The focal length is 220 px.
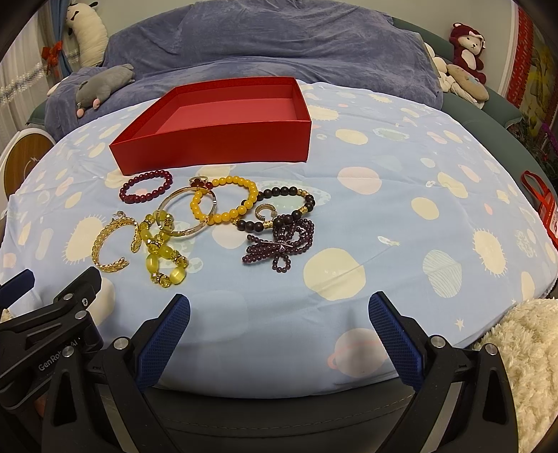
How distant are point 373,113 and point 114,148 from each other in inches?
16.93

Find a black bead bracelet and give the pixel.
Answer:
[278,209]

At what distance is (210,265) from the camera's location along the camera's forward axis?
158 millimetres

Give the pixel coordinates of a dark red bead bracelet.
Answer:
[146, 185]

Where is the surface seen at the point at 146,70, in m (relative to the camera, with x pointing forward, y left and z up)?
(0.993, 0.869, 1.042)

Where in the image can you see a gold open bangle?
[110,241]

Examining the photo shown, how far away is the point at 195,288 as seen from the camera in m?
0.146

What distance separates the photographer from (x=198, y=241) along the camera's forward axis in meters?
0.172

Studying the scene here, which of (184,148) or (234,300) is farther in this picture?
(184,148)

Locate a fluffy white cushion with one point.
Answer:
[528,369]

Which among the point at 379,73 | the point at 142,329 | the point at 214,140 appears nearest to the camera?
the point at 142,329

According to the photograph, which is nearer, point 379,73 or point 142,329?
point 142,329

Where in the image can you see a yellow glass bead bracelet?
(162, 252)

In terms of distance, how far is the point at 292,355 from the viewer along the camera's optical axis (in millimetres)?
118

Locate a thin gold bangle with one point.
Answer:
[187,212]

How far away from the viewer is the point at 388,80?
819mm

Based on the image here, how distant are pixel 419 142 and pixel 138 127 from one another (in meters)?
0.442

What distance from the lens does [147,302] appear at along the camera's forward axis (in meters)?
0.136

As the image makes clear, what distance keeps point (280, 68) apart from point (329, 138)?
78.3 centimetres

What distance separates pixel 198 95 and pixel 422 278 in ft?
1.524

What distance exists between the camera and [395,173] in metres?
0.233

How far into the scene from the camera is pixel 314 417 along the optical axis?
0.315 ft

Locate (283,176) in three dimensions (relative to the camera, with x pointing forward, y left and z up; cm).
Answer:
(22.2, -0.5, 5.1)
